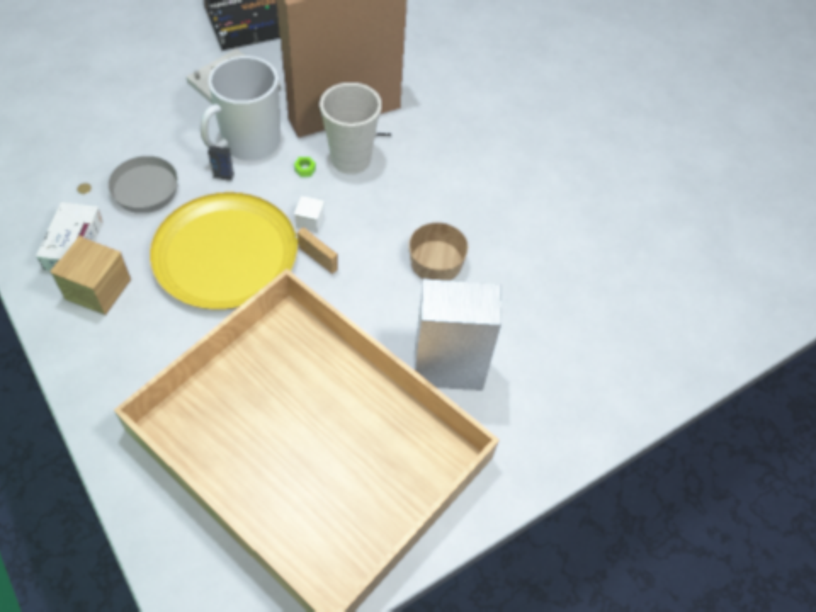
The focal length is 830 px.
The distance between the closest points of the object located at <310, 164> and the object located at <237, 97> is 39 mm.
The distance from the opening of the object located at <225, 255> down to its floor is 13 mm.
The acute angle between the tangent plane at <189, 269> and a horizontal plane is 0°.
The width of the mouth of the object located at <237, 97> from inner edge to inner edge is 80 mm.
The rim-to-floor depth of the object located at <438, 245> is 33 mm.
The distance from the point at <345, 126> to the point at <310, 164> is 104 mm.
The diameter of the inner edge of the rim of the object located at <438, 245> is 70 mm.
